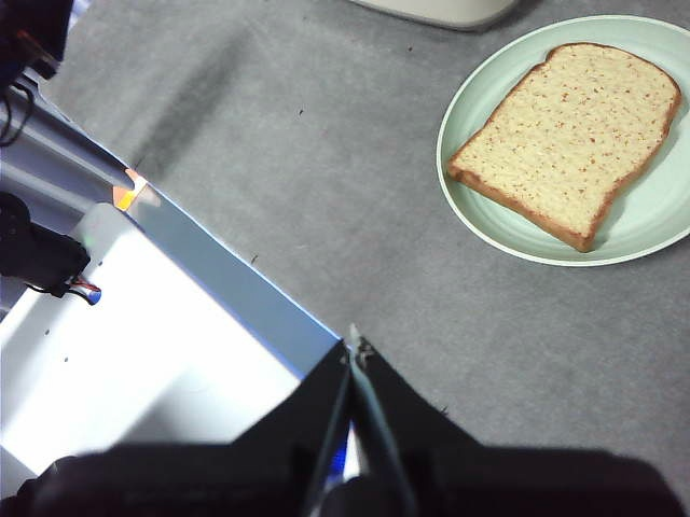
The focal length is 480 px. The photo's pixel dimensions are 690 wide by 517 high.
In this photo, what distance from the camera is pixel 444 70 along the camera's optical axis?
0.432 metres

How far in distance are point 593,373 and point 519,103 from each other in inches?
7.78

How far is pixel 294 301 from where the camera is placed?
415 mm

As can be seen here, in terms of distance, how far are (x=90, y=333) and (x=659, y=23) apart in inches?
22.15

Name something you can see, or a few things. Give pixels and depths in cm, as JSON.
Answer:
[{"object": "plate", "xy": [647, 231], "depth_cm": 31.9}]

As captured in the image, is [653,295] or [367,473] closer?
[367,473]

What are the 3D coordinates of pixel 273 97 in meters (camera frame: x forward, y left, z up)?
(0.505, 0.083, 0.166)

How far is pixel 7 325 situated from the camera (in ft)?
1.801

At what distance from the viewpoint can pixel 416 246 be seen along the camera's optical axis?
0.388 m

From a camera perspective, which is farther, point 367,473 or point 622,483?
point 367,473

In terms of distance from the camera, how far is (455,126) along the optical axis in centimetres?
38.4

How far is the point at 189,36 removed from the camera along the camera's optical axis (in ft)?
1.957

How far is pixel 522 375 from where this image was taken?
0.326 metres

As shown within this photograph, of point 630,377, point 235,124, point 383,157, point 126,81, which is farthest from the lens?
point 126,81

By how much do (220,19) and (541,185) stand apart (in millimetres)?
445

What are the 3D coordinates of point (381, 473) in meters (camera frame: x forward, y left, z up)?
(0.089, -0.005, -0.040)

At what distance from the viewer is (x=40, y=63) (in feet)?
1.316

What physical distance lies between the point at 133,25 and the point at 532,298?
62.4 cm
